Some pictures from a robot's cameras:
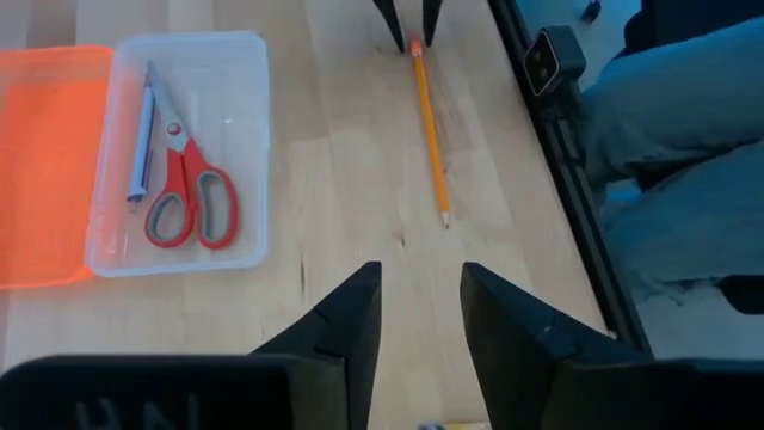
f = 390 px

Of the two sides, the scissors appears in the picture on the left.
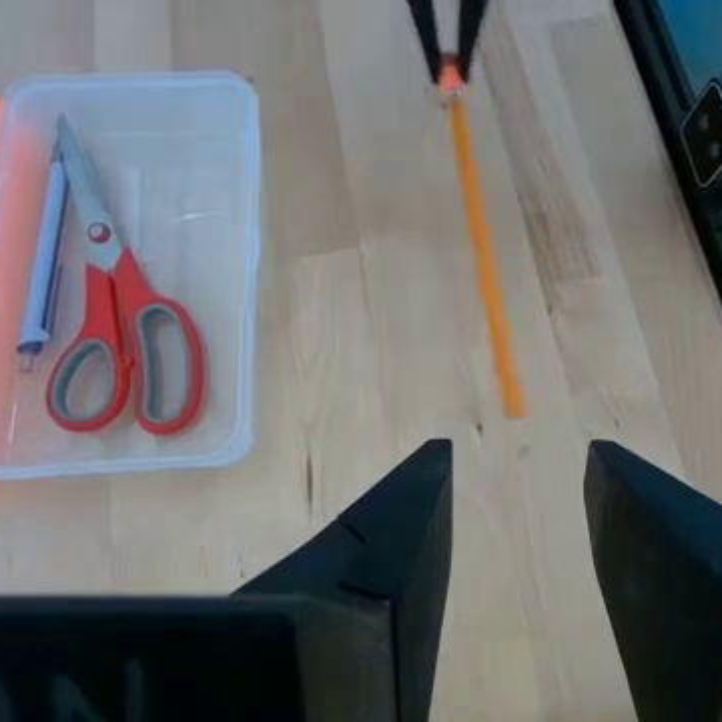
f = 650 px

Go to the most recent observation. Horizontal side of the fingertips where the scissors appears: left
